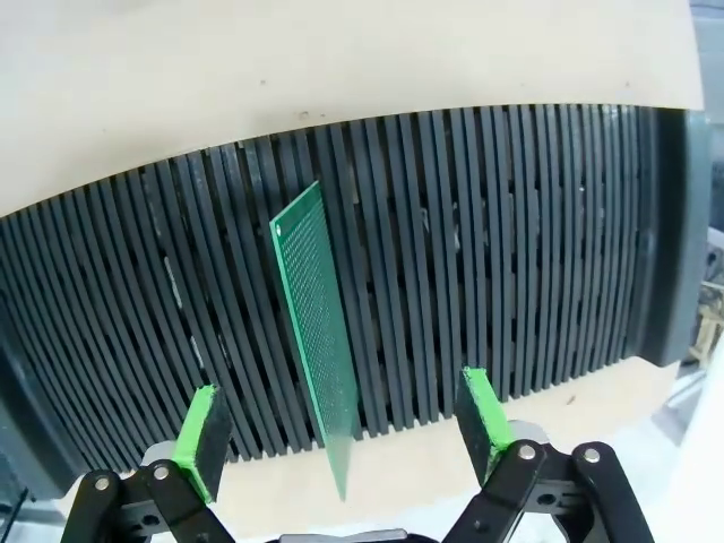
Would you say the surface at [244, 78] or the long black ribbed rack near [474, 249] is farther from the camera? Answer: The long black ribbed rack near [474, 249].
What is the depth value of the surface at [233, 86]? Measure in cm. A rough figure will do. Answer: 18cm.
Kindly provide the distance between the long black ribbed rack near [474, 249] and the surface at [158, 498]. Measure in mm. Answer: 177mm.
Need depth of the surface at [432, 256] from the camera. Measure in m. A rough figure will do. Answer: 0.20m.
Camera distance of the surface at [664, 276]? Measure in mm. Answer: 216mm.
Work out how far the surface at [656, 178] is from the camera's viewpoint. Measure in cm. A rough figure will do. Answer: 20cm.
